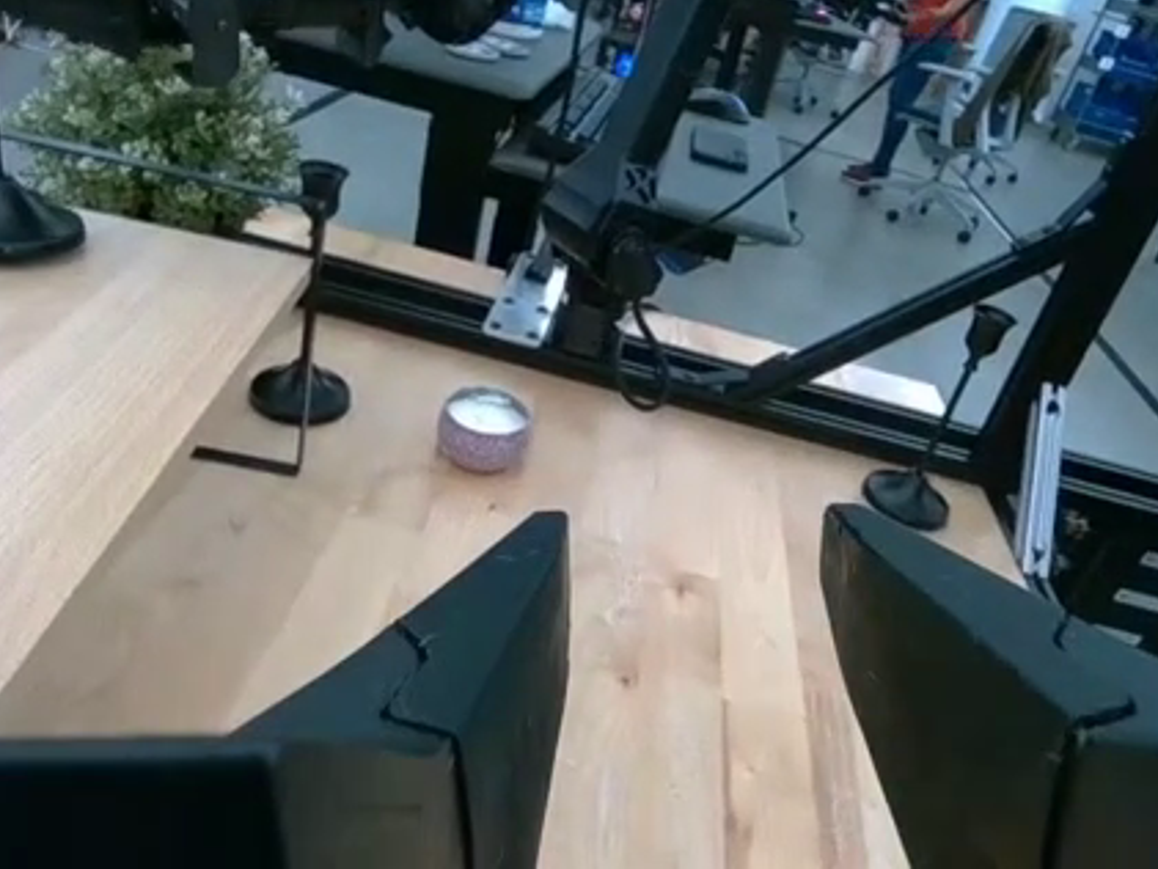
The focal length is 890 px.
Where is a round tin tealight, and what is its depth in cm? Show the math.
Pixel: (485, 419)
Endpoints: (438, 430), (529, 430)
Size in pixels = 529 - 438 = 91 px
True size ≈ 6.0 cm
Distance from the camera = focal length · true size / size in pixels = 890 · 6.0 / 91 = 58.7 cm
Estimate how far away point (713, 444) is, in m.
0.70
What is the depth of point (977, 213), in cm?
473.0
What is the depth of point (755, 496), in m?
0.66
